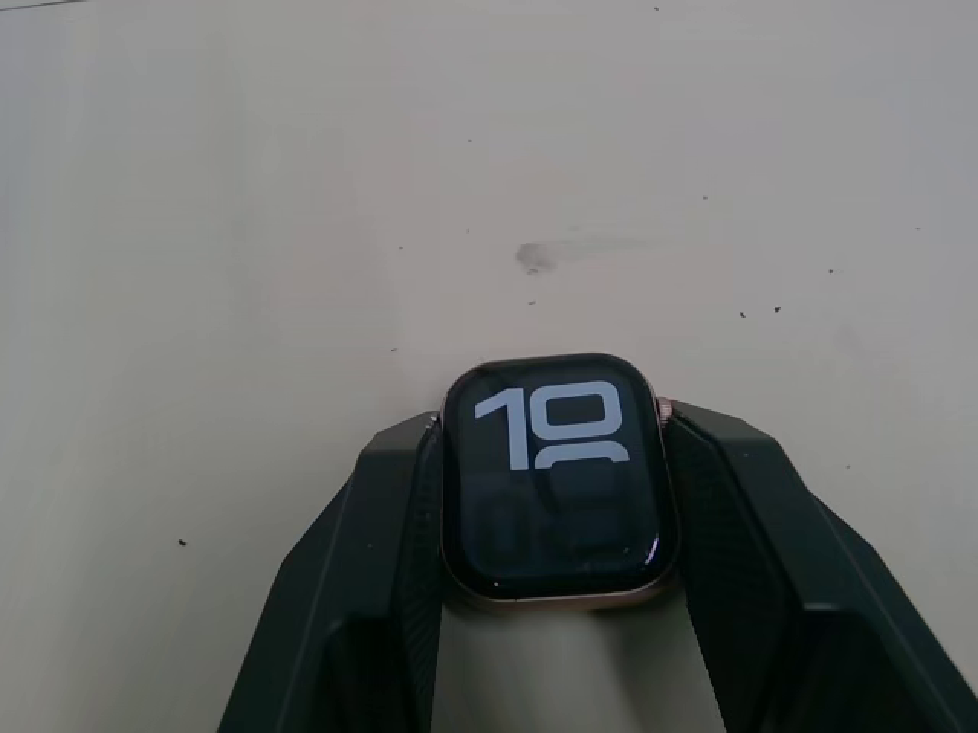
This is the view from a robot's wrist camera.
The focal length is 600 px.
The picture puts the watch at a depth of 86 millimetres.
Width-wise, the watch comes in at 33 millimetres.
